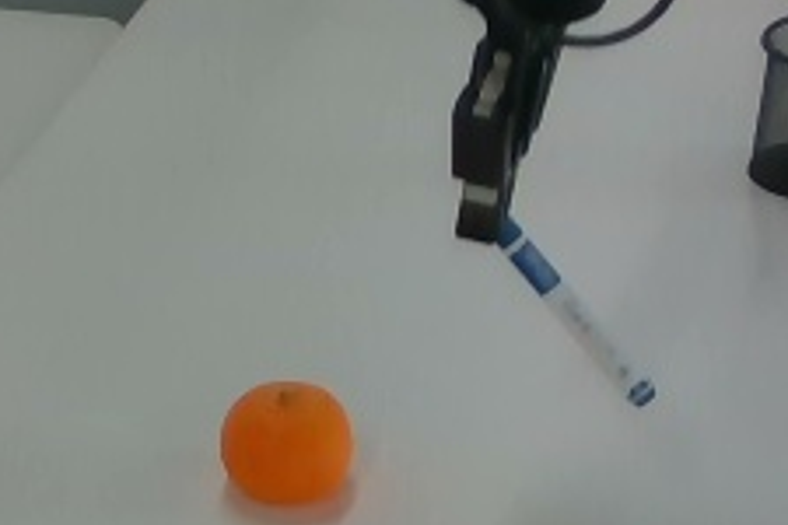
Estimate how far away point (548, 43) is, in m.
1.057
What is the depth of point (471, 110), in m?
1.015
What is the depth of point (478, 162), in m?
1.057
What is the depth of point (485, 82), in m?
1.020
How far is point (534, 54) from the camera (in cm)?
103.8
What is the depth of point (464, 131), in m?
1.027
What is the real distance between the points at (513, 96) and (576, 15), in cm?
4.9
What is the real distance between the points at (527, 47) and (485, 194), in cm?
9.0
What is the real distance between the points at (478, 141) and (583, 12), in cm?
7.7
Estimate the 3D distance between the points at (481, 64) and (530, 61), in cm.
2.9
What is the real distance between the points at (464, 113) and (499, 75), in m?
0.026
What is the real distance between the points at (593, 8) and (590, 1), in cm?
0.6
